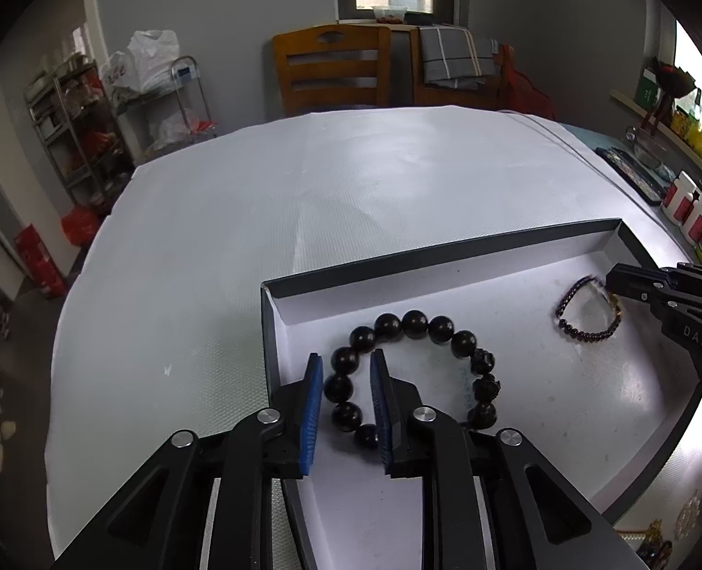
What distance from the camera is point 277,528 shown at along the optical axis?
0.316 ft

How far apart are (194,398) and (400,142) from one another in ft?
1.072

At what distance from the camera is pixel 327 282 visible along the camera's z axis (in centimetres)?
14.3

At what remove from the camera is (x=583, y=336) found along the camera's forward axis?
5.55 inches

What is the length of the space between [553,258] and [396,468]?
0.197 metres

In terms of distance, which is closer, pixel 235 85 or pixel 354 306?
pixel 354 306

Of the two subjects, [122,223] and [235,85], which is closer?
[122,223]

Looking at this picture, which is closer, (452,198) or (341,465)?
(341,465)

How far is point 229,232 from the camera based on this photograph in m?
0.220

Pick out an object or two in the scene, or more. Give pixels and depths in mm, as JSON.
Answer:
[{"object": "shallow grey box", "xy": [441, 254], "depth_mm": 147}]

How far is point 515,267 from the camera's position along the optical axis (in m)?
0.173

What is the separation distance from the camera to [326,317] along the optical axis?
0.162 m

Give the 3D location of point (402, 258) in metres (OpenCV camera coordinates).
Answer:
(0.026, -0.013, 0.143)

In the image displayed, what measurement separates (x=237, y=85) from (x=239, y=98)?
0.196 ft

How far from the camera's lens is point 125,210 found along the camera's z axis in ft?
0.871

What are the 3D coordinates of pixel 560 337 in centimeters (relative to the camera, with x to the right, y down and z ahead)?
(13.6, 3.3, 14.6)

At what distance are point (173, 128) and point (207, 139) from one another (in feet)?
0.504

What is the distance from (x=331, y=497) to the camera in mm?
106
